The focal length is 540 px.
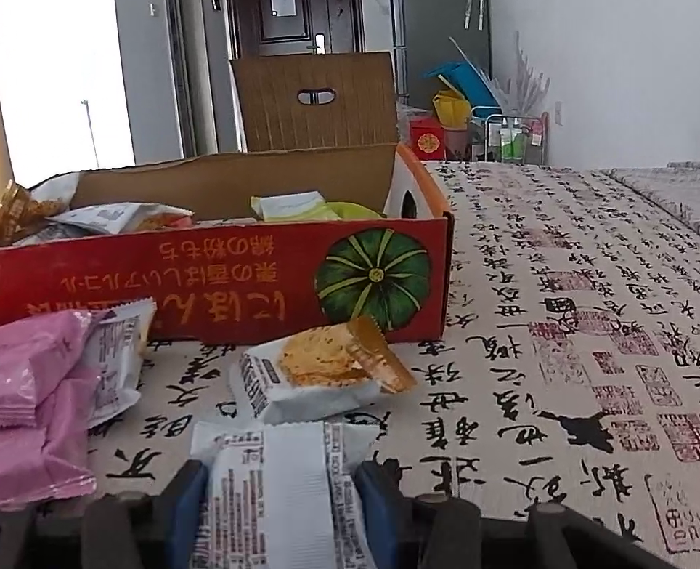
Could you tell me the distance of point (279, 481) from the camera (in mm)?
125

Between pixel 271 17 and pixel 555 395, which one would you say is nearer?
pixel 555 395

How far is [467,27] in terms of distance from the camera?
2.835 meters

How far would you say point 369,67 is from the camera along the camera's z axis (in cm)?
127.6

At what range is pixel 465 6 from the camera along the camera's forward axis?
2783 mm

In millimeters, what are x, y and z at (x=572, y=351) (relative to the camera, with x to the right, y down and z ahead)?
(124, 34, 280)

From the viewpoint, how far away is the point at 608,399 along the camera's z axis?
23.8 centimetres

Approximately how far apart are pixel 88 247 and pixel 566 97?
187.4 centimetres

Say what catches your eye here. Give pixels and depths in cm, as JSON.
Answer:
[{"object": "red box", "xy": [179, 287], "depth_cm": 27.2}, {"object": "white packet", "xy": [274, 498], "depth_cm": 12.1}, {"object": "tablecloth", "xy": [608, 403], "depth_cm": 23.5}]

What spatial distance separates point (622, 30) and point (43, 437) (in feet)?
5.171

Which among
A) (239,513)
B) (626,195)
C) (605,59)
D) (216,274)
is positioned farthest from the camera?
(605,59)

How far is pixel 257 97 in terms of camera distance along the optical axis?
1.220m

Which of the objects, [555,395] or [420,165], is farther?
[420,165]

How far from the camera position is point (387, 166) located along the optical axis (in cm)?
47.3

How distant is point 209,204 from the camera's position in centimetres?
48.4

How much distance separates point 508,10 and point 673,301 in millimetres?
2540

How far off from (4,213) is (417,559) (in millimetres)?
331

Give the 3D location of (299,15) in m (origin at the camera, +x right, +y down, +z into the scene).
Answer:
(-0.382, -2.422, 4.414)
